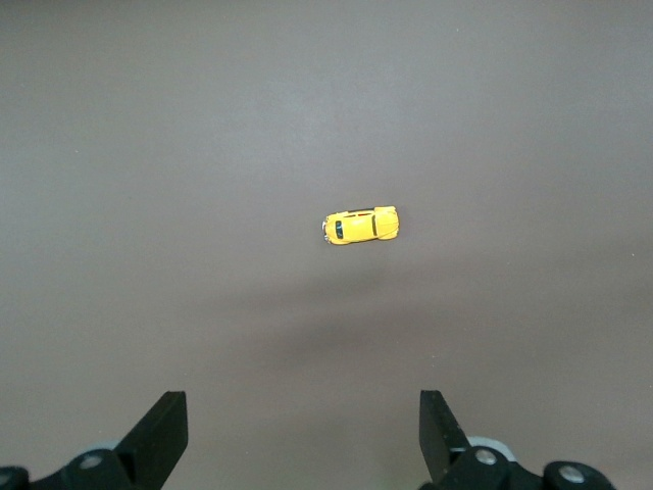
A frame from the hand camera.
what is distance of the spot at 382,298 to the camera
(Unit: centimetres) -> About 60.5 centimetres
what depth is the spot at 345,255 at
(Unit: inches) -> About 23.4 inches
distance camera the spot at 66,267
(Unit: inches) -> About 23.3 inches
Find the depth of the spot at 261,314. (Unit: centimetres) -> About 60.8 centimetres
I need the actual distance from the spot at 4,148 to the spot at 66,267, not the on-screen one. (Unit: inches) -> About 7.4 inches
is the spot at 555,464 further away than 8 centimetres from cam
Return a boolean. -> True
